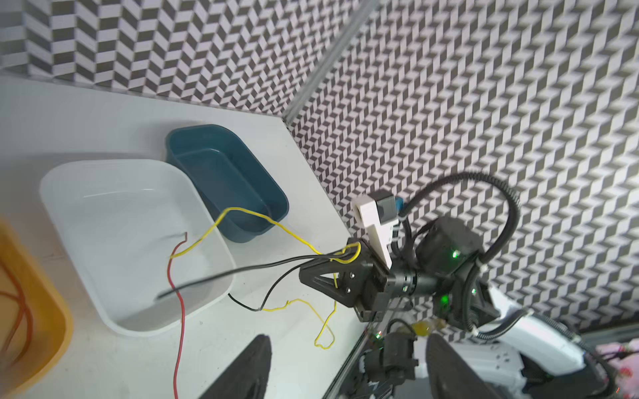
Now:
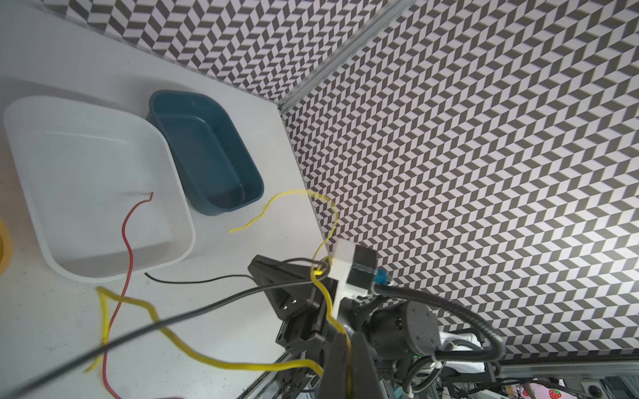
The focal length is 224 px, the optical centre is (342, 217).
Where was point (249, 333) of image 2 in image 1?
[307, 350]
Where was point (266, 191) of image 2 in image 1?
[291, 205]
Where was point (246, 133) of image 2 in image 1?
[261, 154]
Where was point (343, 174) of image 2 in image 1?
[361, 170]
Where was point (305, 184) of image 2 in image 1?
[324, 189]
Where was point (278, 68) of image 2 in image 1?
[276, 80]
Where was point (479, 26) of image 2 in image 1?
out of view
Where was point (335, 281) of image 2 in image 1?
moved
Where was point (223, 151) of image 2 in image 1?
[244, 176]
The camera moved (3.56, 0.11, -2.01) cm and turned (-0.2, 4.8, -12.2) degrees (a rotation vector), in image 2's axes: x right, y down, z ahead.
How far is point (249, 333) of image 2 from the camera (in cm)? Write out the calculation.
In image 1: (307, 350)
Lens distortion: small, but non-square pixels can throw off triangulation
Estimated depth ~ 49.5 cm
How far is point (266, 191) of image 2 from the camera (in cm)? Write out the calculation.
In image 1: (291, 205)
Lens distortion: small
Without the rotation = (291, 205) rotated by (0.2, -4.8, 12.2) degrees = (275, 191)
Disparity in x = 275 - 266 = 9 px, too small to triangulate
Estimated depth ~ 69.7 cm
